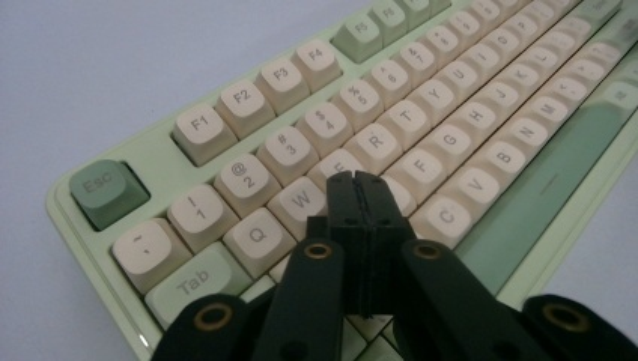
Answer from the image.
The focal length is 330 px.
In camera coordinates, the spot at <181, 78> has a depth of 18.2 cm.
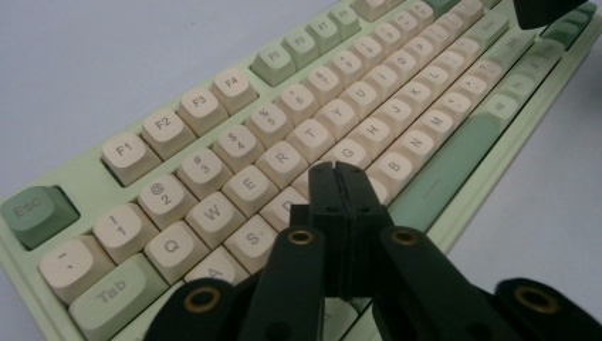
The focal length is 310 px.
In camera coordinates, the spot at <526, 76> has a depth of 17.7 cm.
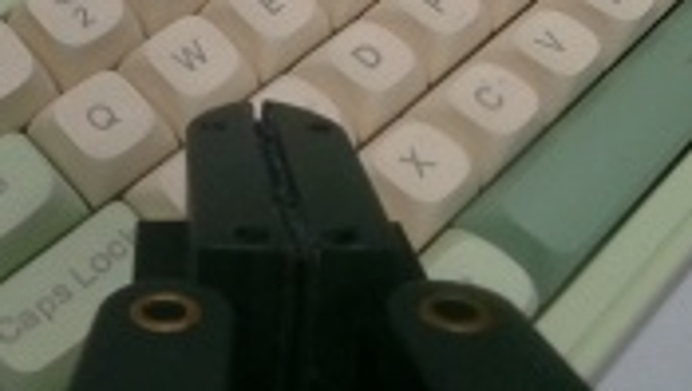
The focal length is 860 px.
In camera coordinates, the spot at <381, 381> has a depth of 7.4 cm.
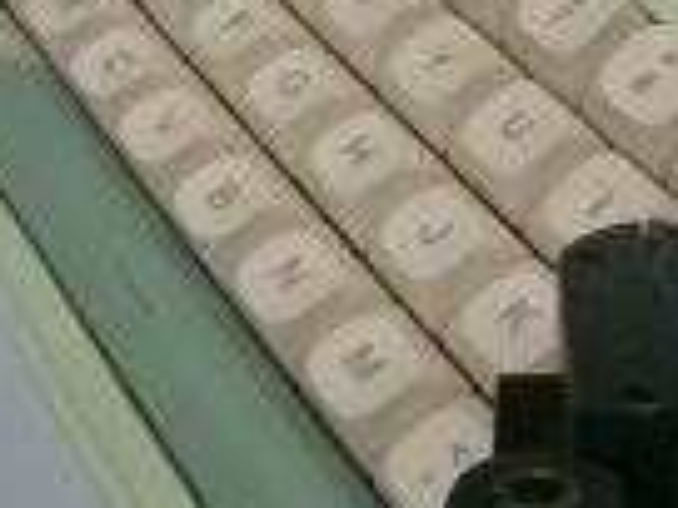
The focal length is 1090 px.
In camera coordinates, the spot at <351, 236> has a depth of 16.0 cm.
